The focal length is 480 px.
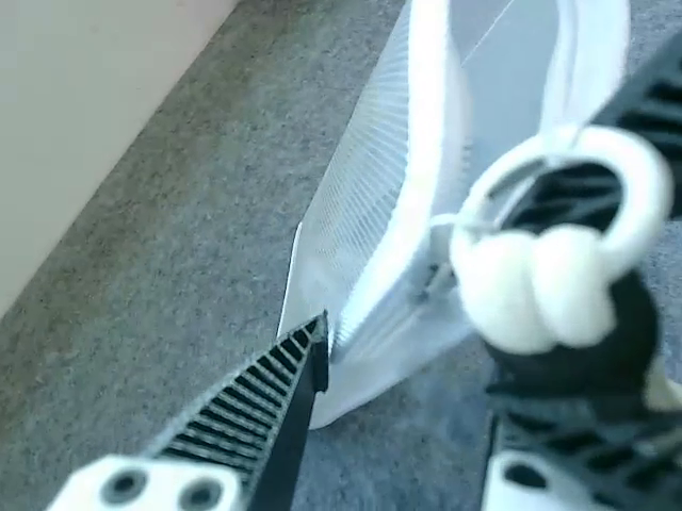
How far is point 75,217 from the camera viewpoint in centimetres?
45.2

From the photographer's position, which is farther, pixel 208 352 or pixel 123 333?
pixel 123 333

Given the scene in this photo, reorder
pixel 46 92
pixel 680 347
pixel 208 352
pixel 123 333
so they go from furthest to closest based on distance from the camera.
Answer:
pixel 46 92 → pixel 123 333 → pixel 208 352 → pixel 680 347

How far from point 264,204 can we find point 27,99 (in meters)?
0.228

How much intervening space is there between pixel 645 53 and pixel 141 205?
0.386 metres

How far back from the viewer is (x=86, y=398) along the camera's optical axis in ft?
1.080

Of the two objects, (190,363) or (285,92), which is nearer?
(190,363)

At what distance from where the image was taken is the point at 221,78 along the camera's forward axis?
1.549 ft

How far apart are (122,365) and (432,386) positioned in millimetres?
217

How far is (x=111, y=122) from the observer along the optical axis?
46.1 centimetres

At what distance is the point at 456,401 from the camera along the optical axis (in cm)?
23.1

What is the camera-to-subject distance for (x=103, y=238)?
0.415 m

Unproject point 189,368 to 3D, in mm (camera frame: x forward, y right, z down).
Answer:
(308, -96, 71)

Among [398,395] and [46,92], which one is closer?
[398,395]

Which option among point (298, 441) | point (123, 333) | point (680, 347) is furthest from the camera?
point (123, 333)

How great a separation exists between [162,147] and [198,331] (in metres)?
0.214

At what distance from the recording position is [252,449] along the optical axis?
86 mm

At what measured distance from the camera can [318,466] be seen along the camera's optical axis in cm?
24.2

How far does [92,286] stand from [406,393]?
279 millimetres

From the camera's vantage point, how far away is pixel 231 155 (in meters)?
0.402

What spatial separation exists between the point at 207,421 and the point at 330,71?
366mm

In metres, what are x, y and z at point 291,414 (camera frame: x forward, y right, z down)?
(0.098, -0.010, 0.032)

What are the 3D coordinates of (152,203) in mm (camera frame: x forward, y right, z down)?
(412, -160, -45)
